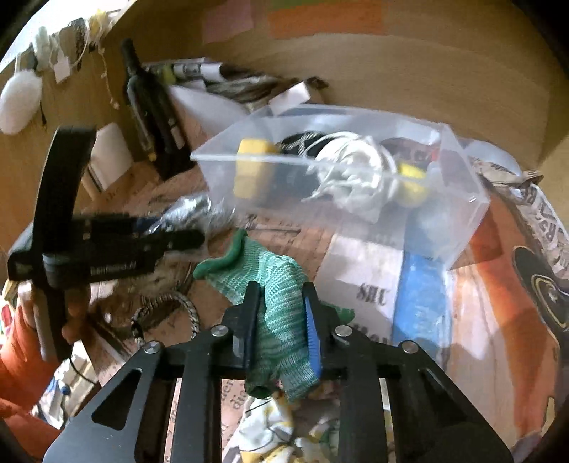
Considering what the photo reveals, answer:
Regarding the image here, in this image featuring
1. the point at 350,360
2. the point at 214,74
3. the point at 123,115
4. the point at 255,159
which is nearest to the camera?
the point at 350,360

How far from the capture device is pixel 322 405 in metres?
0.09

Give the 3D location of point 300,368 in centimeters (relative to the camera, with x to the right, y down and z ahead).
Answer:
(0.9, 5.5, 7.9)

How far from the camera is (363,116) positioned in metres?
0.25

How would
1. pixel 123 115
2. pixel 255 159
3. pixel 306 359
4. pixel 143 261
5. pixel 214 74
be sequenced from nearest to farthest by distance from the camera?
pixel 306 359
pixel 143 261
pixel 255 159
pixel 214 74
pixel 123 115

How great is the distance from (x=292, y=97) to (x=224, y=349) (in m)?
0.35

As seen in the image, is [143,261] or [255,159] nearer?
[143,261]

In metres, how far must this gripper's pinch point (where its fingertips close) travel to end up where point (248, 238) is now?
0.05

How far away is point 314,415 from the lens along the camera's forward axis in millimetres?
91

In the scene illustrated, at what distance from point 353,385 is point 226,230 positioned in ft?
0.62

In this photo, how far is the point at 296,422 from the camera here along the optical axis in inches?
3.52

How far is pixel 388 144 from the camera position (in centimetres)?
27.5

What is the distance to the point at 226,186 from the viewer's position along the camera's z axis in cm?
20.9

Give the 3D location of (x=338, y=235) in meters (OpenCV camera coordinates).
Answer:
(0.052, -0.001, 0.187)

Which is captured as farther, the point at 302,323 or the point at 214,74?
the point at 214,74

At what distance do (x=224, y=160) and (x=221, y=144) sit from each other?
0.06m

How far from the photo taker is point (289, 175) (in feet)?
0.54

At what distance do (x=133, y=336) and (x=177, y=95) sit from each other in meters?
0.34

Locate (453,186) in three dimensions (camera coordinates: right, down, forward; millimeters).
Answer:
(167, -48, 157)

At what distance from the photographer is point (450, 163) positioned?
6.60 inches

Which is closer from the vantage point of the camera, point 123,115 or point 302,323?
point 302,323

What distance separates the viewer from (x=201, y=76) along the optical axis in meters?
0.27

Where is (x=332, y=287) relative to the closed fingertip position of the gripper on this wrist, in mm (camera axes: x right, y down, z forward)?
(38, 1, 24)

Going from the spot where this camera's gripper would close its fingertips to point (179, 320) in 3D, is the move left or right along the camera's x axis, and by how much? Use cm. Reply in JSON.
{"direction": "left", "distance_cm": 7.8}

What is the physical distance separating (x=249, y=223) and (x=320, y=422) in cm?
18.4

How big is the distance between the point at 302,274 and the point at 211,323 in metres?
0.08

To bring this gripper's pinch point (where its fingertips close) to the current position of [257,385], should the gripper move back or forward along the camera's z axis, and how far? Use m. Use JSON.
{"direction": "back", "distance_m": 0.056}
